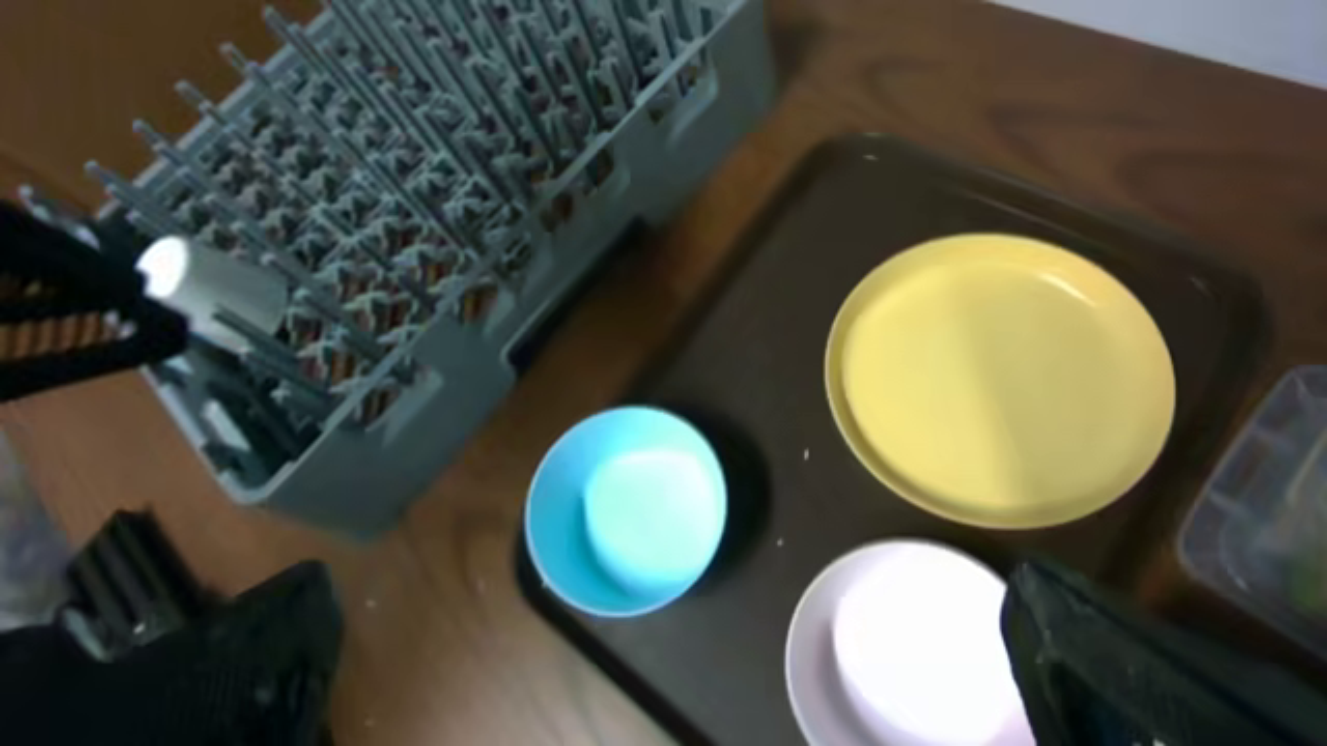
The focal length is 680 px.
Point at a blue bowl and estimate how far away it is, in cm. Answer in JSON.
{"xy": [629, 496], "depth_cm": 42.9}
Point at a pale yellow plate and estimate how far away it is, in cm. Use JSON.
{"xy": [1002, 374], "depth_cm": 40.3}
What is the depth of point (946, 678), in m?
0.34
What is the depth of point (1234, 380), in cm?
36.8
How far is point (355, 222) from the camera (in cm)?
58.5
